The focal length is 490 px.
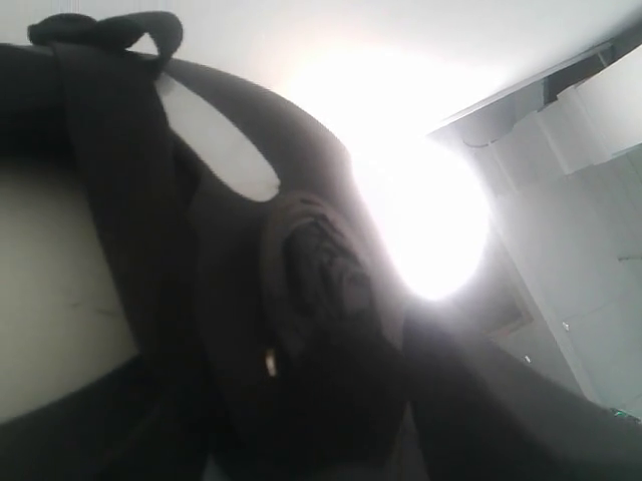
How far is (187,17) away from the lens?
0.650 meters
